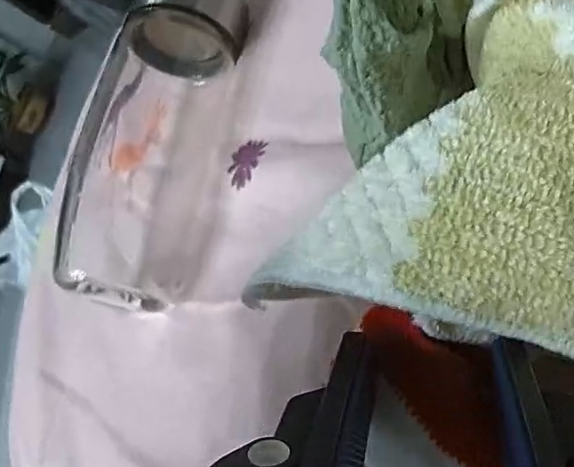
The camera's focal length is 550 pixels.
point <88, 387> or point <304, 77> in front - Point <304, 77>
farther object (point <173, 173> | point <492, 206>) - Point <173, 173>
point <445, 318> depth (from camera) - 0.100 meters
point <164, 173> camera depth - 0.297 meters
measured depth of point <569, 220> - 0.092 meters
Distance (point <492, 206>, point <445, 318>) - 0.023 meters
